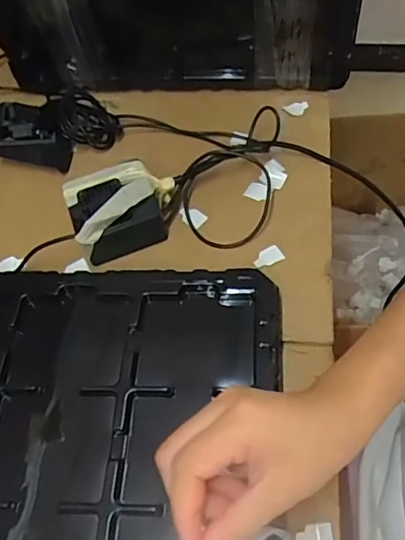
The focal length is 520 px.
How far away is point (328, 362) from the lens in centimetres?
42.8

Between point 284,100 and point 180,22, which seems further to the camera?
point 180,22

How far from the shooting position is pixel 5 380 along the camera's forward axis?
42.7cm

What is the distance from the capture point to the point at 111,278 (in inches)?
17.98

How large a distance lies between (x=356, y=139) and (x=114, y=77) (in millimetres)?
532

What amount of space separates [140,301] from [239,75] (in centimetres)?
28.5

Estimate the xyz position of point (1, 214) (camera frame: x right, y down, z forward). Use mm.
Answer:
(-216, -60, 570)

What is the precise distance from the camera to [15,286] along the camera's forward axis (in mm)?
466

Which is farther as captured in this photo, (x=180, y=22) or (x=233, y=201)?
(x=180, y=22)

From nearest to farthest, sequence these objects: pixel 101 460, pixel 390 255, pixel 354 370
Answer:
pixel 354 370 < pixel 101 460 < pixel 390 255

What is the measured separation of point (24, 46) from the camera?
54.7cm

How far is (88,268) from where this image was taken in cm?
48.7

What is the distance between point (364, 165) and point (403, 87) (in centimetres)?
72.3

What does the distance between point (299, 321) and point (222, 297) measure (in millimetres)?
69

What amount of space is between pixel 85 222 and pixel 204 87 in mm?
228

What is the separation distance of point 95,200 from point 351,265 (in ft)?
2.175

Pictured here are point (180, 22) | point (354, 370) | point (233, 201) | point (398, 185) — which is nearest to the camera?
point (354, 370)

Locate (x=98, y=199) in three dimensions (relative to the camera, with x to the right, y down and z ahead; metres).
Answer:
(-0.090, -0.062, 0.456)

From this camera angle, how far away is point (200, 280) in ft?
1.450

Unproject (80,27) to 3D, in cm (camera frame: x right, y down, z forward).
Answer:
(-12.4, -24.7, 52.7)

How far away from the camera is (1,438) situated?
0.406 m

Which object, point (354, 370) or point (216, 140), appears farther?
point (216, 140)

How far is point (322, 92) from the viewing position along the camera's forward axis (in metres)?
0.556
